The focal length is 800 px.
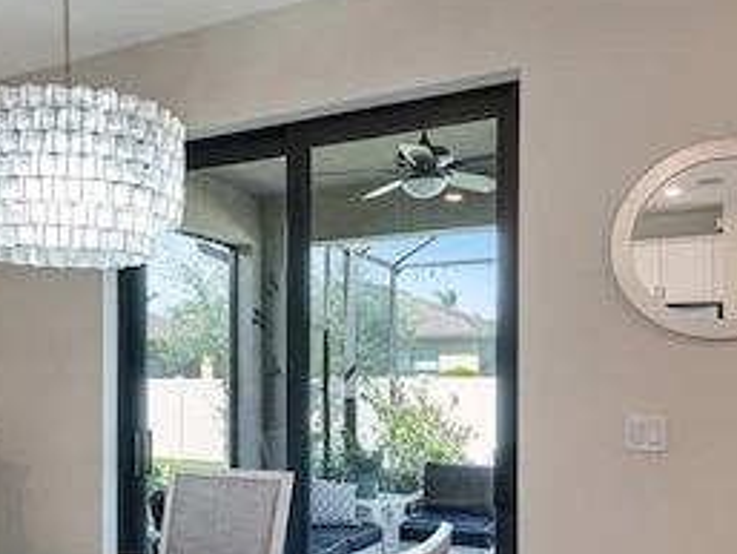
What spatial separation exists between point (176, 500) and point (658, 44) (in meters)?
2.06

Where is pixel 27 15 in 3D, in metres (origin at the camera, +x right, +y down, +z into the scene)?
(-1.36, -1.03, 3.08)

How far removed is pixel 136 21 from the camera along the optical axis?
3217 mm

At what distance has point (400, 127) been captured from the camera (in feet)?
10.3

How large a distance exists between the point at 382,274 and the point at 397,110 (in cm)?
61

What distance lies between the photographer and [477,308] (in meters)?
3.01

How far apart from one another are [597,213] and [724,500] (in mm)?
931

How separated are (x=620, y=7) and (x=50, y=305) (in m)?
2.51

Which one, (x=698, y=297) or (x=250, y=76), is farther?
(x=250, y=76)

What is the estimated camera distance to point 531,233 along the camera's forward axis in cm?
281

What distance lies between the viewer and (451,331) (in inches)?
119

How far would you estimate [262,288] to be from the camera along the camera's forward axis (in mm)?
3352

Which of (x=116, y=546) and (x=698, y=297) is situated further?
(x=116, y=546)

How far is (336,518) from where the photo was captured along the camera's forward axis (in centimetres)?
316

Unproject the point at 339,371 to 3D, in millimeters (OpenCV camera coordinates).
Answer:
(-130, 382, 3169)

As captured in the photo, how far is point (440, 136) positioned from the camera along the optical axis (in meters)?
3.16

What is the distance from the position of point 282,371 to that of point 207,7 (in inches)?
57.1

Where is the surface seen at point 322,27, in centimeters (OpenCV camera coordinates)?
(-20, -92, 313)

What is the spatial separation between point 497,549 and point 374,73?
5.73ft

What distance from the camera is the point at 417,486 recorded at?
10.0 feet

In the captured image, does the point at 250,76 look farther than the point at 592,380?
Yes
